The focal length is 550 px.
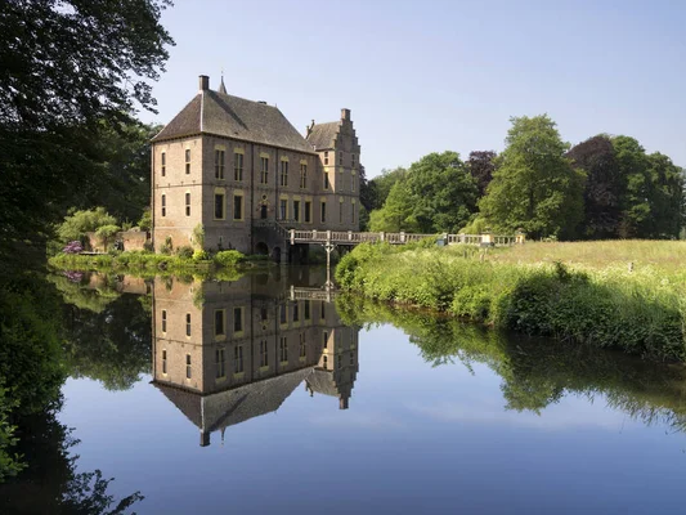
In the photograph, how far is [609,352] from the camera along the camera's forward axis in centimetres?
1152

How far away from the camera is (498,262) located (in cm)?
1912

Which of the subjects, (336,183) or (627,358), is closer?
(627,358)

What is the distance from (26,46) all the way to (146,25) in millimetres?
1672

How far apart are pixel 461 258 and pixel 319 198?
2263 centimetres

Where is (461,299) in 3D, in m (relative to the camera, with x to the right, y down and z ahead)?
(3.43, 1.21, 16.02)

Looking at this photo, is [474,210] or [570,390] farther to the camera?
[474,210]

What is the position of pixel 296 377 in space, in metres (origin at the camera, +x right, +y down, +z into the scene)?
(-0.84, 2.17, 9.94)

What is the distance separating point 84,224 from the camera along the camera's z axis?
4000 centimetres

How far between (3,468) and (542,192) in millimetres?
41515

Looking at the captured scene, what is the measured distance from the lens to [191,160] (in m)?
33.4

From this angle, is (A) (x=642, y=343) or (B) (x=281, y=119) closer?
(A) (x=642, y=343)

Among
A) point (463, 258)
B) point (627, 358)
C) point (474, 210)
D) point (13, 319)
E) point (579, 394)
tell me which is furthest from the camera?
point (474, 210)

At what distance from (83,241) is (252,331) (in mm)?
31363

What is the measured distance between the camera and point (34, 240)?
648 centimetres

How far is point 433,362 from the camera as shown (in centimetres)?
1105

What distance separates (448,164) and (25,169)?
45.5 m

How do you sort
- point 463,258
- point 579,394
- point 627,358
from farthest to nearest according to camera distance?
point 463,258 > point 627,358 > point 579,394

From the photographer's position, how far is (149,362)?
10725 mm

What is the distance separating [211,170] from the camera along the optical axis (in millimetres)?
33257

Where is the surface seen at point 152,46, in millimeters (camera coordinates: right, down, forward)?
(-2672, -2952, 7694)

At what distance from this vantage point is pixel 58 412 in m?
7.52

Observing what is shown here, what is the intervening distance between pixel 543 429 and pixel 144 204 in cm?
4666
